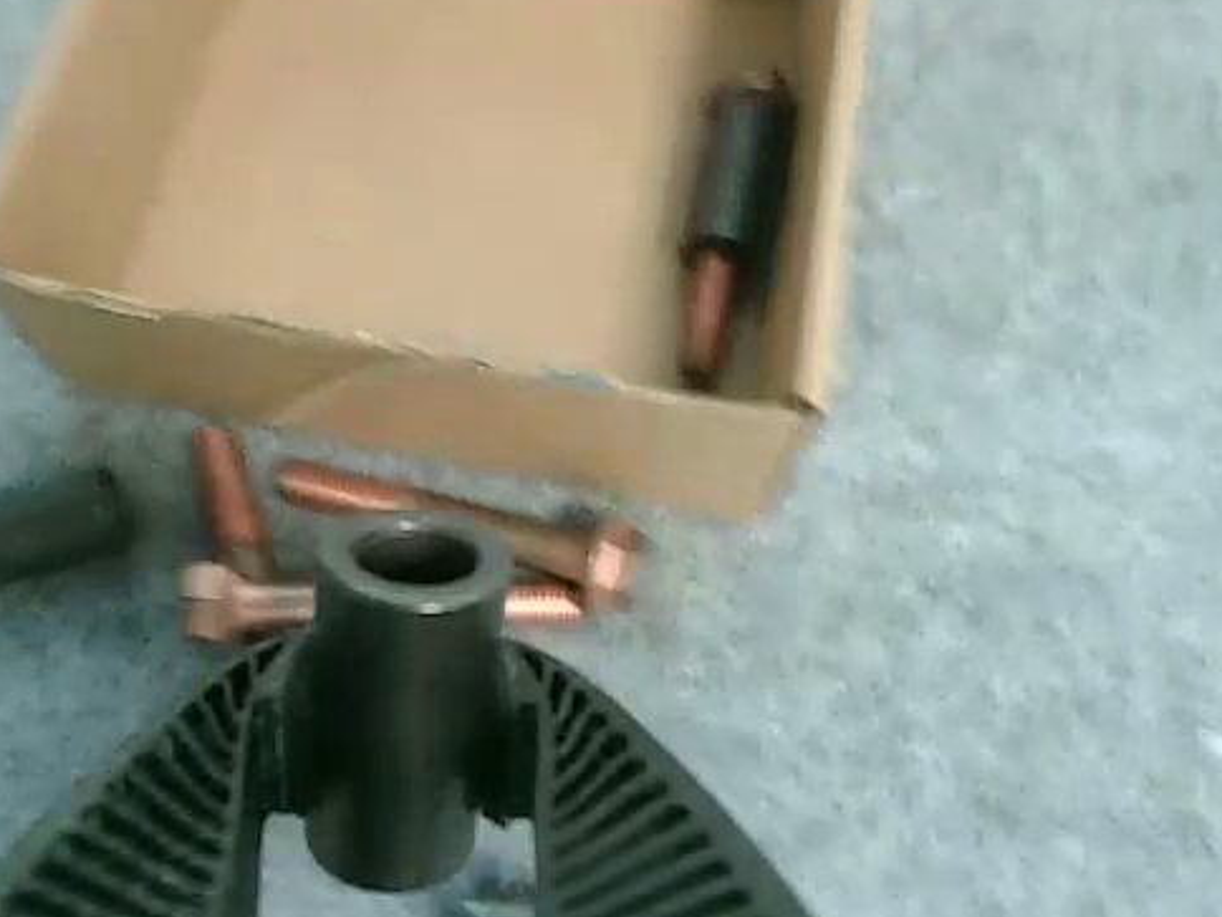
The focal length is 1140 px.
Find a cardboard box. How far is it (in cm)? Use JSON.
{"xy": [352, 140], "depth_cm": 27.7}
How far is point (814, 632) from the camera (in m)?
0.22
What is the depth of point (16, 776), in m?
0.22
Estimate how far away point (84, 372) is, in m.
0.24
